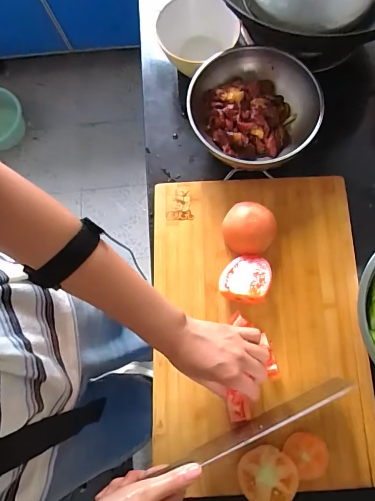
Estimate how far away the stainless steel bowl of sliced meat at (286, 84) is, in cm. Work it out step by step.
Opposite edges: (186, 105), (324, 105)
Actual span ≈ 21.4 cm
Span in the image = 324 - 186 = 138 px
Focal length ≈ 350 px
Distance = focal length · actual span / span in the image = 350 · 21.4 / 138 = 54.3 cm
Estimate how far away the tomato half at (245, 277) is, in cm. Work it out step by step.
Opposite edges: (218, 279), (272, 279)
Actual span ≈ 7.4 cm
Span in the image = 272 - 218 = 54 px
Distance = focal length · actual span / span in the image = 350 · 7.4 / 54 = 48.0 cm
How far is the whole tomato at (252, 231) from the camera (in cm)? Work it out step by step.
Opposite edges: (221, 226), (276, 226)
Actual span ≈ 7.9 cm
Span in the image = 276 - 221 = 55 px
Distance = focal length · actual span / span in the image = 350 · 7.9 / 55 = 50.3 cm
